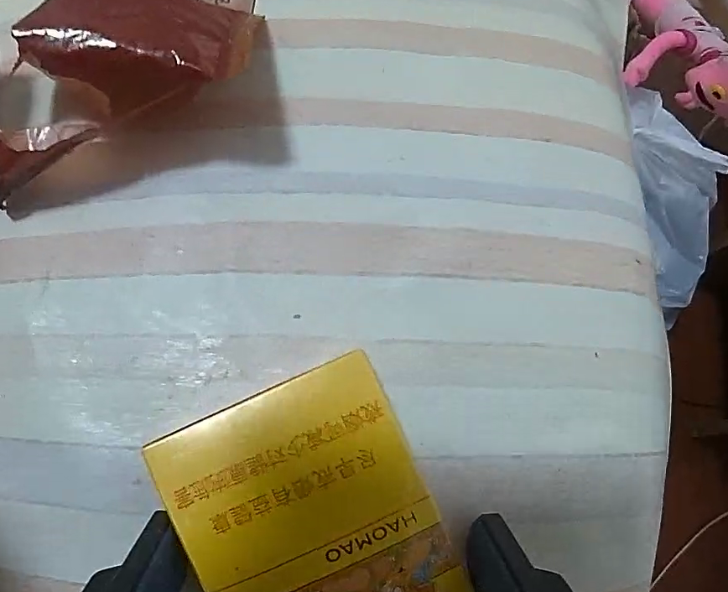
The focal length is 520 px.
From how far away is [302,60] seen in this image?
15.5 cm

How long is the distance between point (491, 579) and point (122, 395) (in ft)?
0.320

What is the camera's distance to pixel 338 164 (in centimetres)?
14.3

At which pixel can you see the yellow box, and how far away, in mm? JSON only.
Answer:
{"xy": [331, 573], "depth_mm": 94}

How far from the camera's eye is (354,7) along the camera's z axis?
16.5cm

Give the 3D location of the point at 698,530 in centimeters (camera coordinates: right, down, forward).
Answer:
(45.2, 28.2, 53.1)

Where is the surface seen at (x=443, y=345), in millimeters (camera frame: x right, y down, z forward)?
(20, 12, 129)

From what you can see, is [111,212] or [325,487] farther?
[111,212]

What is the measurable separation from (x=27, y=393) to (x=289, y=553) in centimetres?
8.5

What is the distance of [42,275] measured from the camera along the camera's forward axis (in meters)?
0.129

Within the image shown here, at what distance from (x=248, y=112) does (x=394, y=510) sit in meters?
0.118

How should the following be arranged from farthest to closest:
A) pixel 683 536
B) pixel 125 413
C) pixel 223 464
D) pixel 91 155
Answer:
pixel 683 536 → pixel 91 155 → pixel 125 413 → pixel 223 464

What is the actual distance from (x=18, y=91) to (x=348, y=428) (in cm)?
16.9

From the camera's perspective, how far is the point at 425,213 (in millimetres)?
140

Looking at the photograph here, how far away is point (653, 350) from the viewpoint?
0.136m

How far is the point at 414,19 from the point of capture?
165mm

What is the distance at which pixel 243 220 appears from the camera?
0.136m

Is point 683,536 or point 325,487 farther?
point 683,536
